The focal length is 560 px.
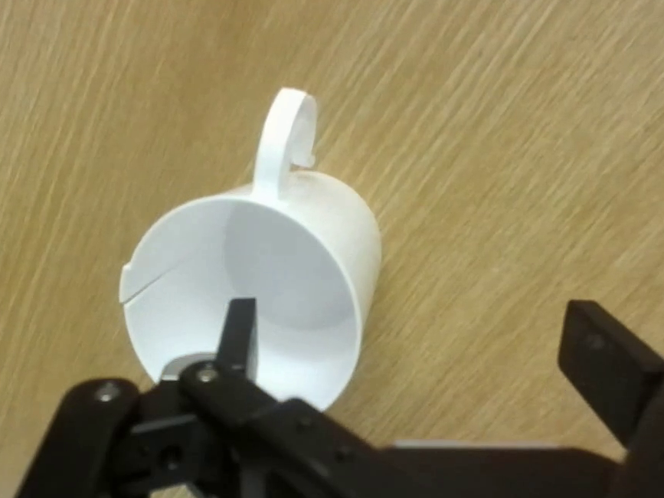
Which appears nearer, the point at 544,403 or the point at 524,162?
the point at 524,162

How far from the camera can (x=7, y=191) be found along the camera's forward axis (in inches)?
9.83

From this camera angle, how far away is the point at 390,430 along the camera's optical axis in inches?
9.40

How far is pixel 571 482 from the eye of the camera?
0.294 feet

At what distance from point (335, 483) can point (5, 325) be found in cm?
25.0

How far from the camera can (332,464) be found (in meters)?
0.083

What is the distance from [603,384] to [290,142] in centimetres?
10.0

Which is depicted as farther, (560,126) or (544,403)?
(544,403)

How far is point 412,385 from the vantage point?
231mm

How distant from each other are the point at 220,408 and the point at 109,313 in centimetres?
17.2

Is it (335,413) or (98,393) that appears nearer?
(98,393)

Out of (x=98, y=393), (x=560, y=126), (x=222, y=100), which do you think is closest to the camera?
(x=98, y=393)

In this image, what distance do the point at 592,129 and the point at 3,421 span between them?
1.002ft

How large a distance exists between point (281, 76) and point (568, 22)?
0.323ft

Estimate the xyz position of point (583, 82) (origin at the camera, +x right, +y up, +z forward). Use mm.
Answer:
(83, 55, 189)

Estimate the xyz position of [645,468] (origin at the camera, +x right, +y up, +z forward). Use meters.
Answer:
(0.045, -0.031, 0.082)

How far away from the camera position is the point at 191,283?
6.88 inches

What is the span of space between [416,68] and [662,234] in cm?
10.1

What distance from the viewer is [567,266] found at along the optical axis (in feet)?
0.674

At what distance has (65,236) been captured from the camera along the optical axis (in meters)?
0.249

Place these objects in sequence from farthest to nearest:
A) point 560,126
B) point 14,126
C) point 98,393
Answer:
point 14,126 → point 560,126 → point 98,393

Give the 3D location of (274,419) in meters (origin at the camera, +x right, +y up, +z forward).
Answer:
(-0.010, -0.028, 0.093)

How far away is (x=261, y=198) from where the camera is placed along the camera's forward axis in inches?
5.79
